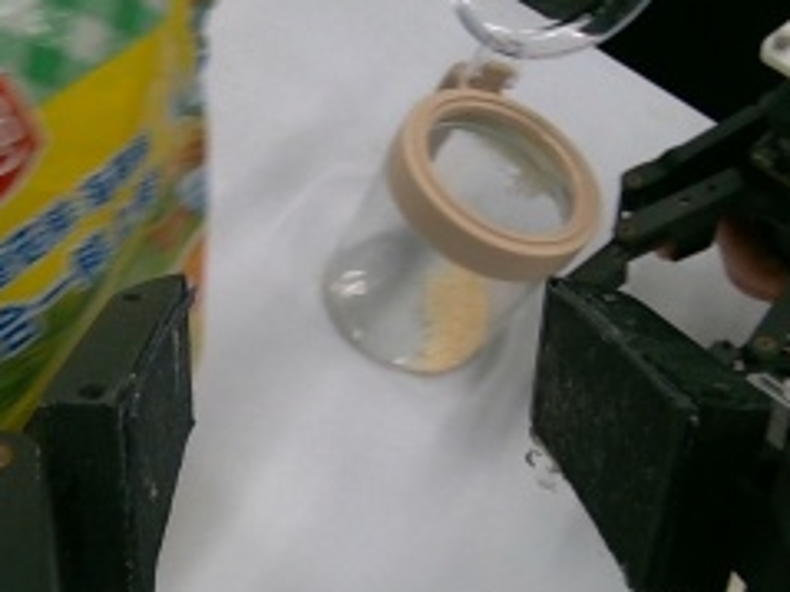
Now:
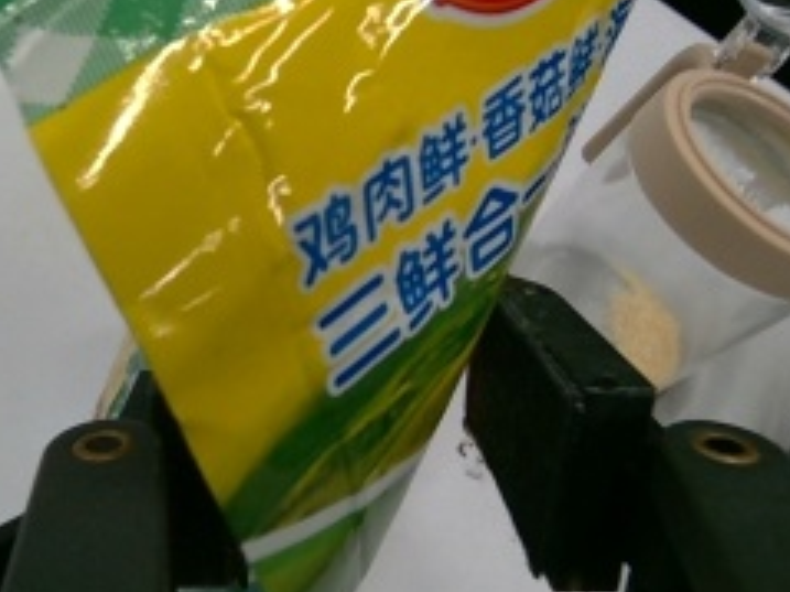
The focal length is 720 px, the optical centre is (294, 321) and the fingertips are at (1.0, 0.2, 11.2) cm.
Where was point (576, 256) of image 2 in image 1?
[403, 245]
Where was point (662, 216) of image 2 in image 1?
[419, 230]
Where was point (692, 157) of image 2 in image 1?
[425, 183]
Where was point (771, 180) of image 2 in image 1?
[530, 173]
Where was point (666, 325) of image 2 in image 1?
[476, 301]
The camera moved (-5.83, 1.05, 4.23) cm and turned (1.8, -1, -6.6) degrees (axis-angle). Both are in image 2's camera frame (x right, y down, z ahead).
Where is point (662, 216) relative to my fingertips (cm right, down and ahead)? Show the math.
In image 1: (419, 230)
Lens distortion: small
Without the rotation = (419, 230) rotated by (-1.8, 1, 6.6) degrees = (440, 268)
Parallax in x = 440 - 662 = -222 px
Pixels from centre = 440 - 294 = 146 px
Depth = (focal length * move right - pixels from centre * move ahead) / parallax = (720 * (-5.83) - 146 * 4.23) / (-222) = (-4197.6 - 617.58) / (-222) = -4815.18 / (-222) = 21.7 cm
Right of the camera = (x - centre x) * depth / focal length = (662 - 294) * 21.7 / 720 = 11.1 cm
Down from the camera = (y - centre y) * depth / focal length = (216 - 321) * 21.7 / 720 = -3.2 cm
Offset = (right, down, depth) - fingertips = (11.1, -3.2, 21.7) - (1.0, 0.2, 11.2) = (10.1, -3.4, 10.5) cm
Between the fingers? no
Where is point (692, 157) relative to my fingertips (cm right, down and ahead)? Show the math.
In image 1: (425, 183)
Lens distortion: small
Without the rotation = (425, 183) rotated by (-1.8, 1, 6.6) degrees = (451, 222)
Parallax in x = 451 - 692 = -241 px
Pixels from centre = 451 - 294 = 157 px
Depth = (focal length * move right - pixels from centre * move ahead) / parallax = (720 * (-5.83) - 157 * 4.23) / (-241) = (-4197.6 - 664.11) / (-241) = -4861.71 / (-241) = 20.2 cm
Right of the camera: about 11.3 cm
Down from the camera: about -4.7 cm
Offset = (right, down, depth) - fingertips = (11.3, -4.7, 20.2) - (1.0, 0.2, 11.2) = (10.3, -4.9, 9.0) cm
Between the fingers? no
